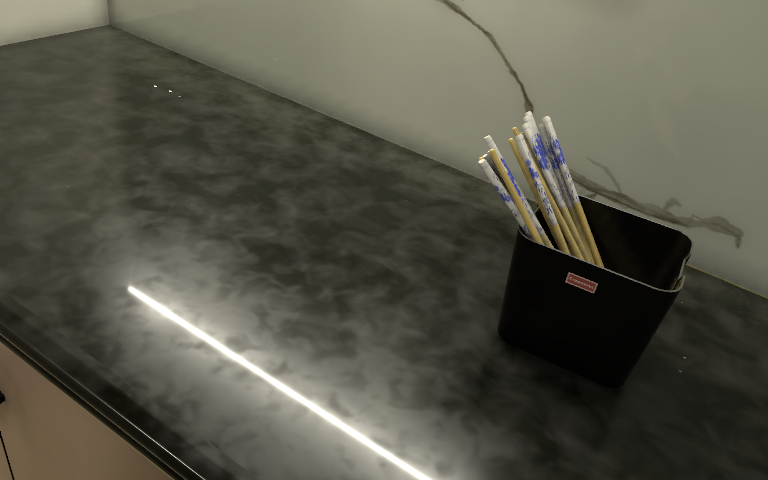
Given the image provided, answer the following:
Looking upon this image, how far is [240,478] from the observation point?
50.5cm

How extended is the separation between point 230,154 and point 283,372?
0.426 metres

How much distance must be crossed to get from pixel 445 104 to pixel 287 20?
30.4cm

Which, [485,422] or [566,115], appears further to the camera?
[566,115]

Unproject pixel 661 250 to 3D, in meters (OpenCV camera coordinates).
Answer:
(0.281, 0.011, 0.665)

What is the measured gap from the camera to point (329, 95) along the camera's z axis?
1063 millimetres

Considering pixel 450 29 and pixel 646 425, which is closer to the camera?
pixel 646 425

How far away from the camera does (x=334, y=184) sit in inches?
35.34

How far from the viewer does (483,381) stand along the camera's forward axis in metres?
0.625

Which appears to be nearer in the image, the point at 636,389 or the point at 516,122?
the point at 636,389

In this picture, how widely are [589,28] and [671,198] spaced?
0.234m

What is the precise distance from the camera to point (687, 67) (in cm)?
75.2

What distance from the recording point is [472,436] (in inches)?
22.40

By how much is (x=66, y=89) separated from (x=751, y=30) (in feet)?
3.119

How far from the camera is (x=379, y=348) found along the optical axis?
2.112 ft

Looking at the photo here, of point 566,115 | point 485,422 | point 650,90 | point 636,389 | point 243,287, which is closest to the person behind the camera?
point 485,422

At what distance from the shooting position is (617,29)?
778 mm

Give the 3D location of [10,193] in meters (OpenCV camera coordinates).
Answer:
(-0.442, -0.055, 0.778)

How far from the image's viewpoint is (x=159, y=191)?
82.5 cm

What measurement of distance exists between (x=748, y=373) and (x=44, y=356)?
2.262 feet

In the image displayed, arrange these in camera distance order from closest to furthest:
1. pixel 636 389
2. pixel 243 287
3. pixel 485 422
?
pixel 485 422
pixel 636 389
pixel 243 287

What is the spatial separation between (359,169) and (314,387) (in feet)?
1.388

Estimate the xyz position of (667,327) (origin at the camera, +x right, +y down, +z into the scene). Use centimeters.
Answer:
(31.6, 9.8, 73.3)
